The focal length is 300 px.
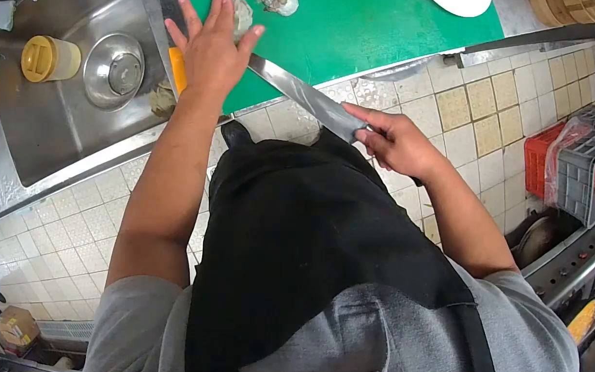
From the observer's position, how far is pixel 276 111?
1291mm

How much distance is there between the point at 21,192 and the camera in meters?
0.52

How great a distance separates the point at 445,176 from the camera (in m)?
0.37

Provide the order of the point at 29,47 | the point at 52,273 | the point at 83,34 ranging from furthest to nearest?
the point at 52,273, the point at 83,34, the point at 29,47

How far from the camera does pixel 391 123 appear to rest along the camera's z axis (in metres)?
0.41

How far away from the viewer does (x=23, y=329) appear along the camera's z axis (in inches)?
56.76

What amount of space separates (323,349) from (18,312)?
270.6 cm

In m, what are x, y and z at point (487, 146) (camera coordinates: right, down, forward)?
(1.071, -0.195, 1.410)

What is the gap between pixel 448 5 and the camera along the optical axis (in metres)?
0.42

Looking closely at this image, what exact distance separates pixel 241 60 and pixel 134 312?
0.34 m

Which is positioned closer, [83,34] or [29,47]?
[29,47]

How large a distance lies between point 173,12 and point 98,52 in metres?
0.45

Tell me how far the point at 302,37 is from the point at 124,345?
0.47 meters

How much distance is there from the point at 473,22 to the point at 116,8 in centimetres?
95.3

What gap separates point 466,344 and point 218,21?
1.541 ft

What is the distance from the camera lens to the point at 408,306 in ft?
0.63

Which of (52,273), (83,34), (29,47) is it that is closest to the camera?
(29,47)

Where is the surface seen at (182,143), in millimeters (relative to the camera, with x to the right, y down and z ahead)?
(-136, -50, 334)

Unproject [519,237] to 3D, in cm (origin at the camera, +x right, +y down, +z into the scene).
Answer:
(139.6, 33.8, 145.8)

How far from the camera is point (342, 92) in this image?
4.246 ft

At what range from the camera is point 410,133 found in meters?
0.39
